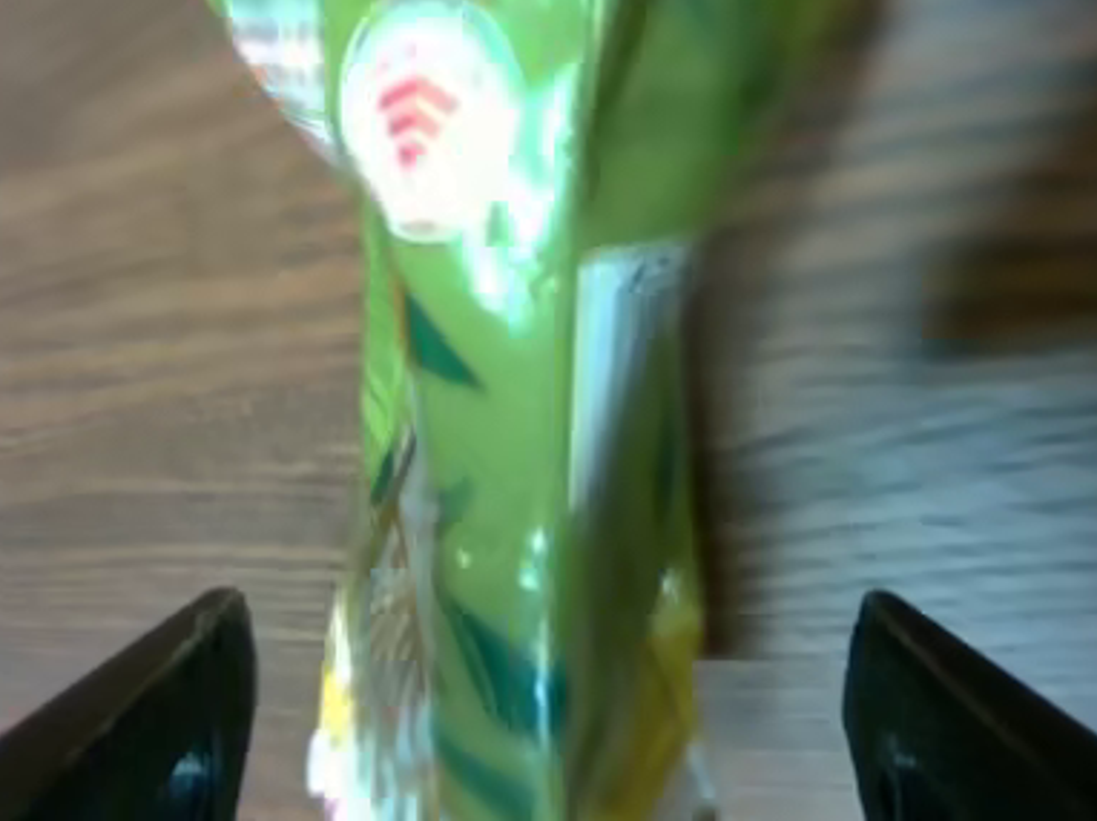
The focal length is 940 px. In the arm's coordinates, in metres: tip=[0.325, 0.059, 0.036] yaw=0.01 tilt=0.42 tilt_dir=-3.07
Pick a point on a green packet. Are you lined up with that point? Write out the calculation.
Green packet: at (495, 363)
Going straight down, the gripper lands at: (572, 594)
Error right in the image ≈ -0.009 m
Error up in the image ≈ 0.027 m
Image right, in the arm's axes = (cos(yaw), sin(yaw)) = (cos(0.01), sin(0.01)) = (1.000, 0.010)
Image up, in the arm's axes = (-sin(yaw), cos(yaw)) = (-0.010, 1.000)
Move = error right × image right + error up × image up = -0.009 × (1.000, 0.010) + 0.027 × (-0.010, 1.000) = (-0.009, 0.027) m
Goal = tip + move = (0.325, 0.059) + (-0.009, 0.027) = (0.316, 0.086) m
Distance to move = √((-0.009)² + 0.027²) = 0.028 m
Lined up (within 0.02 m)? 0.028 ≥ 0.02, so no
